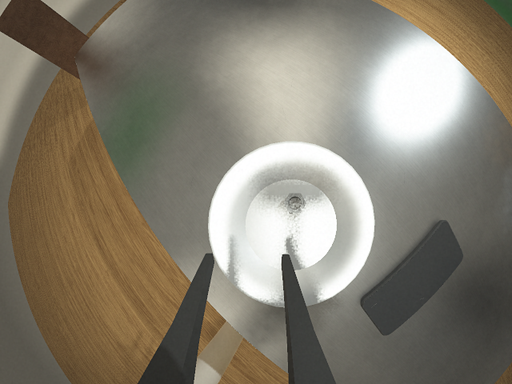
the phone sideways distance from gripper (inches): right 7.1
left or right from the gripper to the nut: right
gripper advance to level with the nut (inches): 2.7
